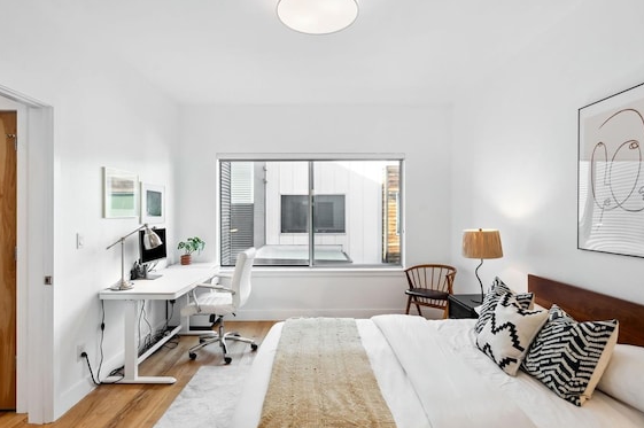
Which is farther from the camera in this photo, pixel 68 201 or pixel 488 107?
pixel 488 107

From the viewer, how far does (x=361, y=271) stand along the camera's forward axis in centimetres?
454

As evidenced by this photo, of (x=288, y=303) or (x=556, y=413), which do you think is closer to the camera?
(x=556, y=413)

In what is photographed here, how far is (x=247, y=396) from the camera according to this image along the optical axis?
65.6 inches

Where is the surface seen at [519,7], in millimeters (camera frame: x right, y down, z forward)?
(1289, -1350, 2316)

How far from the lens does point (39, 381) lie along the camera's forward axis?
7.77 feet

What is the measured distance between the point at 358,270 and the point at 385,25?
2900mm

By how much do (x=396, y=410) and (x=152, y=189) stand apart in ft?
10.5

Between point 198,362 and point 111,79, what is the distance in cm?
261

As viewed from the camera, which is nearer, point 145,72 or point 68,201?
point 68,201

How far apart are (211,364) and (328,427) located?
2152 mm

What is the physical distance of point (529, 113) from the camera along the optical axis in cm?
286

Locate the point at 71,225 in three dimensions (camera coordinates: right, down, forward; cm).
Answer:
(-179, 8, 254)

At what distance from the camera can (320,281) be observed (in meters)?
4.54

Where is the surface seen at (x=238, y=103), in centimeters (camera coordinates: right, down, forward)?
(-103, -136, 437)

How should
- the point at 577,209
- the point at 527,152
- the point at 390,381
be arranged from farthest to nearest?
the point at 527,152, the point at 577,209, the point at 390,381

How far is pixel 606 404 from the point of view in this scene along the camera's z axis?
1.56 metres

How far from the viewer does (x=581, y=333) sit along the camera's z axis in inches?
66.9

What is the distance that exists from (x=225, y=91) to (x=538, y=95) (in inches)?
118

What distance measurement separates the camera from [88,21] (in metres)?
2.44

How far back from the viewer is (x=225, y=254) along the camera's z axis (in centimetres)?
478

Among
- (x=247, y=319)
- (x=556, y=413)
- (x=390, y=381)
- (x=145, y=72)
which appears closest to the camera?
(x=556, y=413)

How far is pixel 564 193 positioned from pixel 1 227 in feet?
12.7
